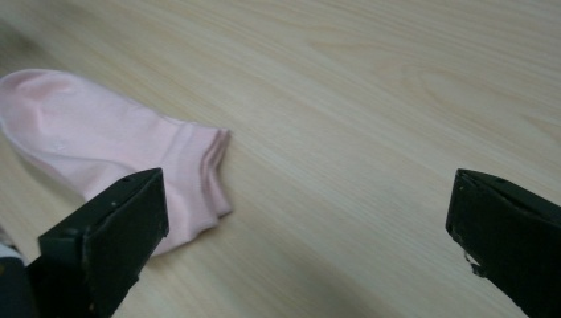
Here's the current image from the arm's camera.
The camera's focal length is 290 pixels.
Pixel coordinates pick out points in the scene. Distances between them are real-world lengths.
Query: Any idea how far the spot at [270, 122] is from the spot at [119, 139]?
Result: Looks like 10.7 cm.
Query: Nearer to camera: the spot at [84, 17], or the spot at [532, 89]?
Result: Closer: the spot at [532, 89]
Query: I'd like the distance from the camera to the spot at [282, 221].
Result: Roughly 16.8 cm.
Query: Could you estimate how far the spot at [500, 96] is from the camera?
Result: 19.5 cm.
